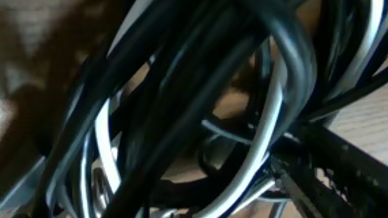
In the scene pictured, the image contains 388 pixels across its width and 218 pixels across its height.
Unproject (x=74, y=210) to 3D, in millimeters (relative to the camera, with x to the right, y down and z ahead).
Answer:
(-30, 26, 109)

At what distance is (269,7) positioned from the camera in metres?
0.082

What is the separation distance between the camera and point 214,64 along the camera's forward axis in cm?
8.9

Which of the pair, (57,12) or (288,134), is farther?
(288,134)

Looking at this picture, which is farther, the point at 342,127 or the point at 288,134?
the point at 342,127

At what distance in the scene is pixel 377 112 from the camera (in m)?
0.236

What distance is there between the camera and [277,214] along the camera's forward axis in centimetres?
25.6

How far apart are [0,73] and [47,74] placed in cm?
1.2

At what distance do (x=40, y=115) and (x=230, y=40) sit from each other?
0.056 meters

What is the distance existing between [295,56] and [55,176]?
2.24 inches

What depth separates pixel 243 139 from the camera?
142 mm

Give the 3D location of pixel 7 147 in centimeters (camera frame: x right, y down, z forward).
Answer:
(-5.1, 1.1, 11.5)

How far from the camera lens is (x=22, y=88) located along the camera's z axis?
10.5 cm

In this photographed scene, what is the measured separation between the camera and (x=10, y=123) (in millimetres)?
110

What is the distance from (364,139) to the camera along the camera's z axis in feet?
0.827
